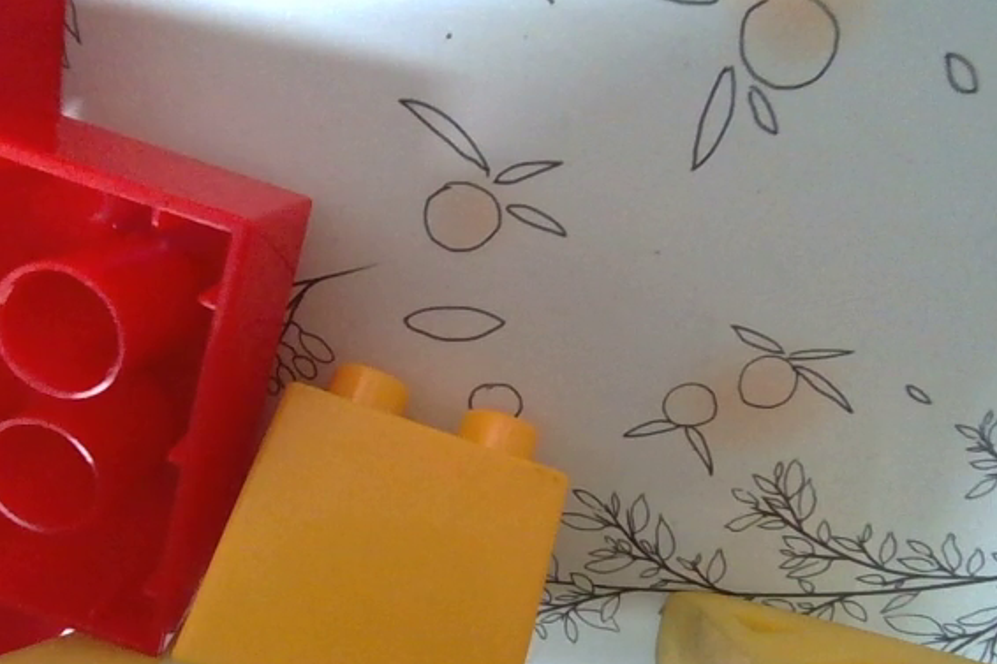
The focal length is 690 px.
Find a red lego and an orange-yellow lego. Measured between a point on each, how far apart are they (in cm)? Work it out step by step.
Red lego: pixel (87, 279), depth ~ 6.3 cm
Orange-yellow lego: pixel (372, 587), depth ~ 6.9 cm
Offset across the image ~ 4.0 cm
Depth offset = 6.9 - 6.3 = 0.6 cm
Distance = sqrt(offset across the image**2 + depth offset**2) = sqrt(4.0**2 + 0.6**2) = 4.0 cm
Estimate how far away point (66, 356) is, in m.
0.07
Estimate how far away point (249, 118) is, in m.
0.07
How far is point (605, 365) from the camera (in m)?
0.08
